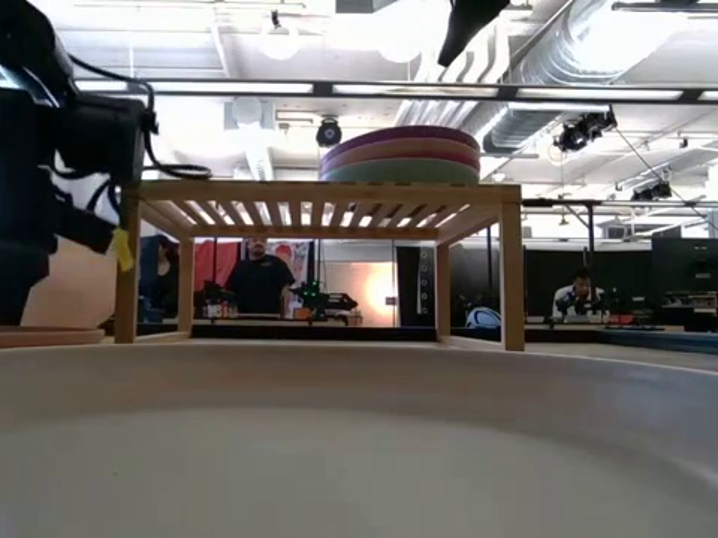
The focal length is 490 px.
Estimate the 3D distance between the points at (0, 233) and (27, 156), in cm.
6.8
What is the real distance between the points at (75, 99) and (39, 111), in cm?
3.0
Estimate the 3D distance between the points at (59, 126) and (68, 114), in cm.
1.3
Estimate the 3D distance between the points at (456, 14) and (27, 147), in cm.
40.5
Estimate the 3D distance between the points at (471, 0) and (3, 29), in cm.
40.9
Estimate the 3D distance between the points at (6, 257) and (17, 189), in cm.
7.9
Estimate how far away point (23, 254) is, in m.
0.35
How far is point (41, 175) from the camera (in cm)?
41.1
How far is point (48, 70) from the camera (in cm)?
38.8
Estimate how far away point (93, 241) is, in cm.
43.7
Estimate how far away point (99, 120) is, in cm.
40.1
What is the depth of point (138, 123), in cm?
41.6
